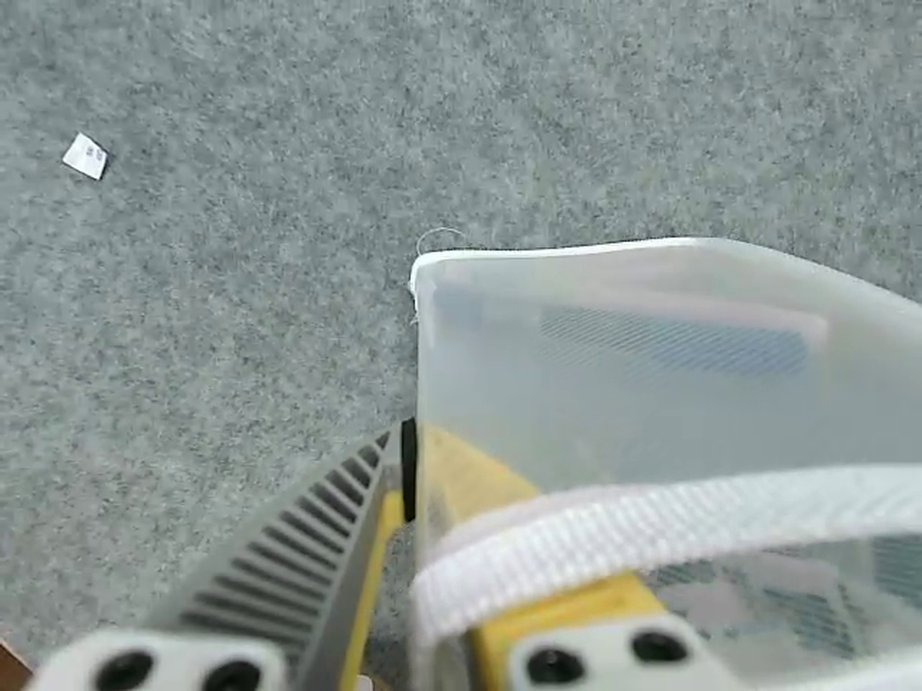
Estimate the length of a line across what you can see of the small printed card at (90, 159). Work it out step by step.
Actual size ≈ 1.3 cm
Endpoints: (71, 147), (103, 168)
Size in pixels = √((103 - 71)² + (168 - 147)²) = 38 px
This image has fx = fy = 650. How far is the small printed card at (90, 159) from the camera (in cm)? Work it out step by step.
Depth = focal length × actual size / size in pixels = 650 × 1.3 / 38 = 22.2 cm
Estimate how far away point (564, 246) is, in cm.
25.3
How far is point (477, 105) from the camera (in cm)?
24.3
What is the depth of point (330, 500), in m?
0.082
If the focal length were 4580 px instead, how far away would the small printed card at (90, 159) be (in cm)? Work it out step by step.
Depth = focal length × actual size / size in pixels = 4580 × 1.3 / 38 = 156.7 cm
